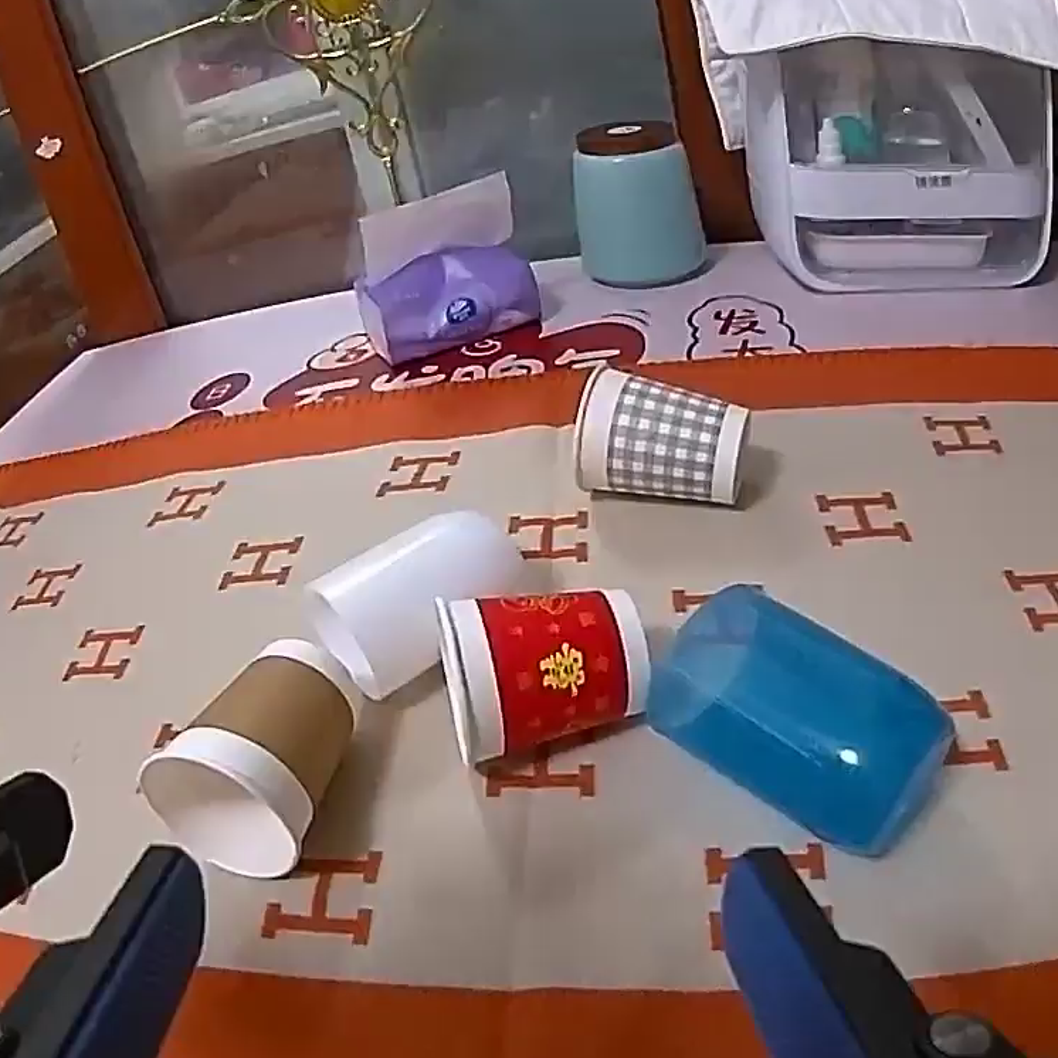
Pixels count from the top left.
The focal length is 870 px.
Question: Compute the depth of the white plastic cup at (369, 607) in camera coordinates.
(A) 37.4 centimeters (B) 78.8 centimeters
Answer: A

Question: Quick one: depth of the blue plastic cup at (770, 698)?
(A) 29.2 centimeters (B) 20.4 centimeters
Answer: A

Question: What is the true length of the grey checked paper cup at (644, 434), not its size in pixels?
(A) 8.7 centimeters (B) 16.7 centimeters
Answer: A

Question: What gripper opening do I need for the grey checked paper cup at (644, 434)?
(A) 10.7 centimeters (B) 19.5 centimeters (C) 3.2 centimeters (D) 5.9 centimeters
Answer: D

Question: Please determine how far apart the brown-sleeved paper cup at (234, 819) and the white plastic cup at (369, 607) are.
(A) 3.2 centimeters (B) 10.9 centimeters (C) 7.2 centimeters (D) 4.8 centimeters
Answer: B

